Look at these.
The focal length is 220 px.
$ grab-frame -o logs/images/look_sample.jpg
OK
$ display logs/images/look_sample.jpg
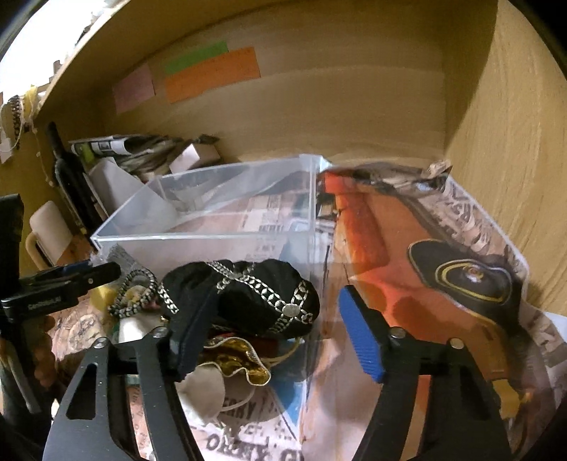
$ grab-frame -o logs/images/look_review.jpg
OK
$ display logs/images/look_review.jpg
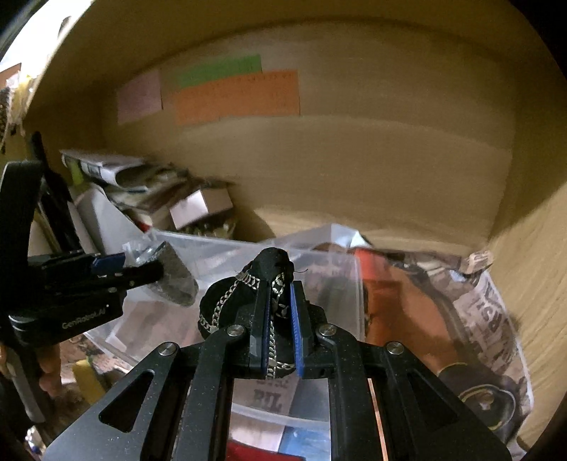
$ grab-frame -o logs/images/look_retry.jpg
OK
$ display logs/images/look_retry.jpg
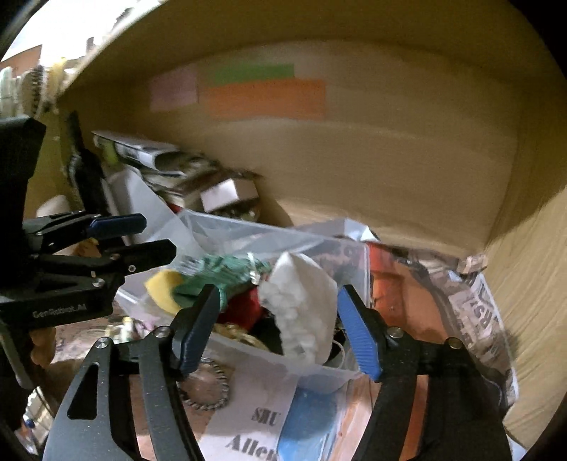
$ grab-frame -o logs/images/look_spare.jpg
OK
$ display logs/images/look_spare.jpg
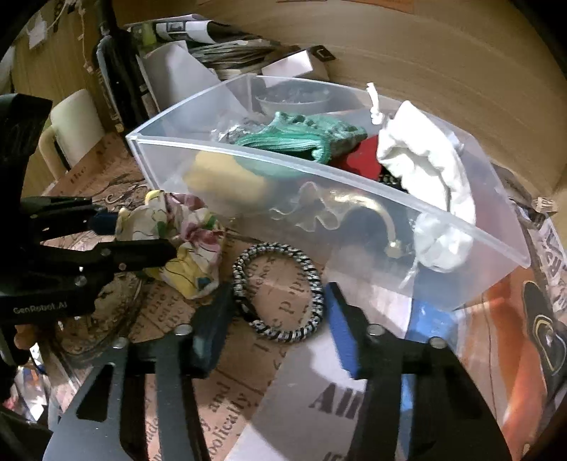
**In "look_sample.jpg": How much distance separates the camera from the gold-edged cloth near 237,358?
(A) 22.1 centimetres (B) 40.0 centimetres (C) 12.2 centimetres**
C

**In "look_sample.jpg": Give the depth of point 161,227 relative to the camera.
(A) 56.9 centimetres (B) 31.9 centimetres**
B

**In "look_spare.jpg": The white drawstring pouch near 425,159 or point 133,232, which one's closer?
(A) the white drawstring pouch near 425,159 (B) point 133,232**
A

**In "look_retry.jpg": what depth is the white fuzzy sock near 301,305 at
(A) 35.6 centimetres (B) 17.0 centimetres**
B

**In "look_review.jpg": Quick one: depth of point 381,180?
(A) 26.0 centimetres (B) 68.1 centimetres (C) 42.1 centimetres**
A

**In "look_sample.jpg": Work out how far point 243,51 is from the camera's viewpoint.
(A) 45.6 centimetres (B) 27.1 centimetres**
B

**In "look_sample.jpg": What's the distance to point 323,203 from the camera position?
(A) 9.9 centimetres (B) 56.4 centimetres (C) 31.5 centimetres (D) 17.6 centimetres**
C

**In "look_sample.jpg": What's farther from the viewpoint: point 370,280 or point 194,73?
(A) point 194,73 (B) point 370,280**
A

